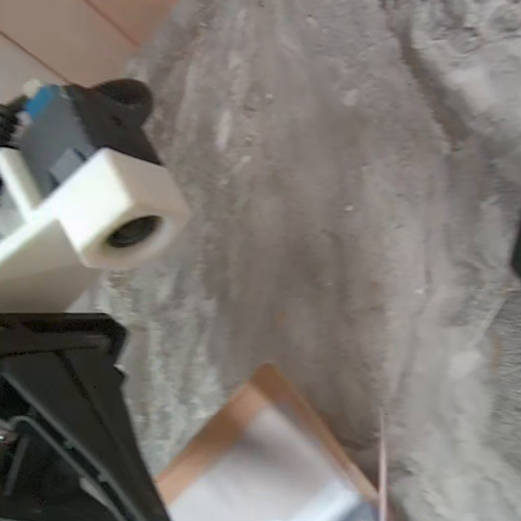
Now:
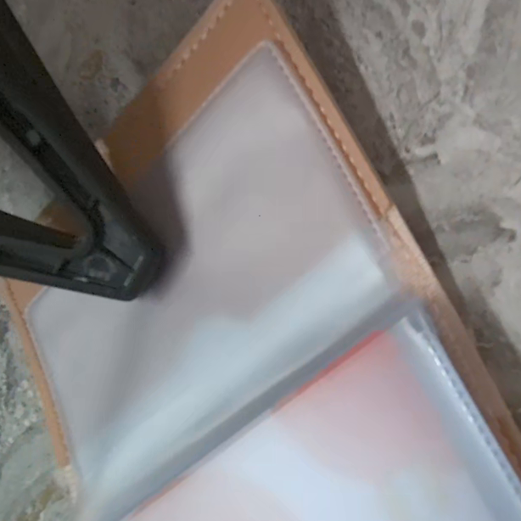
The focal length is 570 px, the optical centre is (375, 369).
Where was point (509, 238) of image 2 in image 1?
[410, 475]
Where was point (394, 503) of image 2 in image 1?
out of view
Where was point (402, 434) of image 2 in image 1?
out of view
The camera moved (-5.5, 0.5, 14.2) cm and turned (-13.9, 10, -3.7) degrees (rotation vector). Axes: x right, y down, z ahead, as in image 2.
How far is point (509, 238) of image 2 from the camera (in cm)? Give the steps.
Match in image 1: (410, 475)
Lens distortion: small, but non-square pixels can throw off triangulation
Estimated depth ~ 10.8 cm
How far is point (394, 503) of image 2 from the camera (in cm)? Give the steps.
Match in image 1: out of view, so can't triangulate
Estimated depth ~ 9.9 cm
